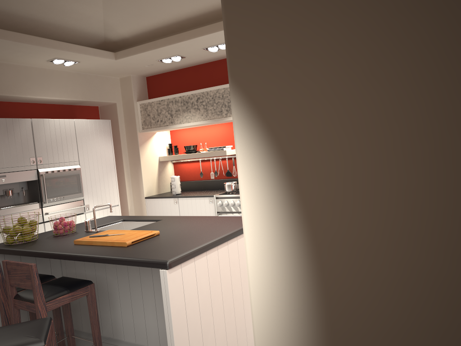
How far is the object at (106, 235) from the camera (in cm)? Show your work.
Edges: (89, 236), (123, 233)
Real span ≈ 27.7 cm
Apparent span = √((123 - 89)² + (236 - 233)²) = 34 px
Focal length ≈ 400 px
Distance = focal length × real span / apparent span = 400 × 27.7 / 34 = 325.9 cm
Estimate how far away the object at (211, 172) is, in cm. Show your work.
Edges: (211, 158), (211, 179)
Real span ≈ 35.3 cm
Apparent span = 179 - 158 = 21 px
Distance = focal length × real span / apparent span = 400 × 35.3 / 21 = 672.4 cm
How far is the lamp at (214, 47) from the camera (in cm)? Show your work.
Edges: (204, 49), (225, 44)
Real span ≈ 28.0 cm
Apparent span = √((225 - 204)² + (49 - 44)²) = 22 px
Distance = focal length × real span / apparent span = 400 × 28.0 / 22 = 509.1 cm
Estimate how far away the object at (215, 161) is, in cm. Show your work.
Edges: (215, 157), (216, 177)
Real span ≈ 32.6 cm
Apparent span = √((216 - 215)² + (177 - 157)²) = 20 px
Distance = focal length × real span / apparent span = 400 × 32.6 / 20 = 652.0 cm
